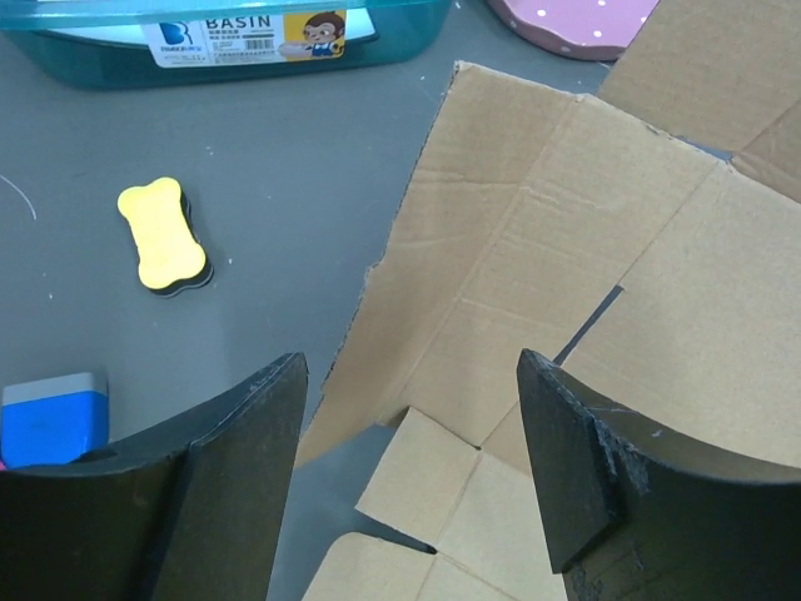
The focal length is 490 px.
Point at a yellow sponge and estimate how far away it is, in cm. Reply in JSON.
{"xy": [173, 263], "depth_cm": 28.5}
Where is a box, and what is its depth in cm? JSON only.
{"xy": [563, 231], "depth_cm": 18.7}
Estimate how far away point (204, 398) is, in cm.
27.8
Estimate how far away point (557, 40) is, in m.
0.39
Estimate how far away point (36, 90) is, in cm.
33.6
